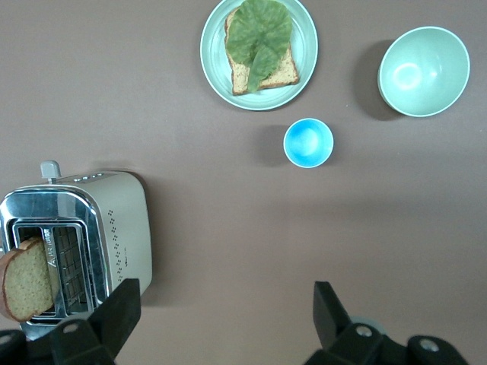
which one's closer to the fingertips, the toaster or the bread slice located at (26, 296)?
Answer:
the toaster
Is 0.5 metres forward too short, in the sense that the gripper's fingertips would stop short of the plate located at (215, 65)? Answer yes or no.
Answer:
no
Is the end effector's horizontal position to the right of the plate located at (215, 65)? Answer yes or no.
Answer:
yes
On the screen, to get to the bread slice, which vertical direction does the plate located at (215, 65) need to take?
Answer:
down
